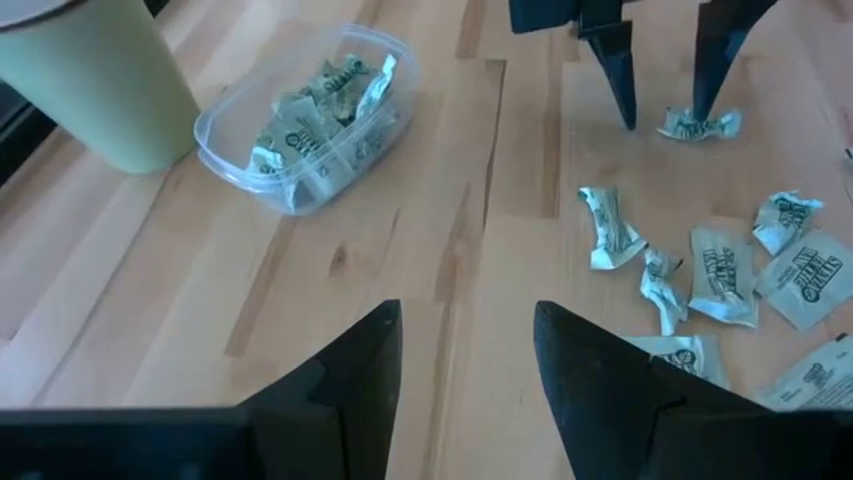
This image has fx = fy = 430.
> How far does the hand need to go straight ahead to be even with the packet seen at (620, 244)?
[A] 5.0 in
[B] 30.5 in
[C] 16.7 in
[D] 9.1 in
[A] 5.0 in
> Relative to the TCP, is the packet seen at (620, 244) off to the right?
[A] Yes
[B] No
[A] Yes
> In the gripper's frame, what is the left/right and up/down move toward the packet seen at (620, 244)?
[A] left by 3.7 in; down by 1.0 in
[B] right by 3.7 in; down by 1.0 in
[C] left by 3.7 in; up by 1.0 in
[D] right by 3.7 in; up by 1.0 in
[B] right by 3.7 in; down by 1.0 in
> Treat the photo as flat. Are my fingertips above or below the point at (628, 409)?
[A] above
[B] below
[A] above
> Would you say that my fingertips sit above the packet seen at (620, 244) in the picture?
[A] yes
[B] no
[B] no
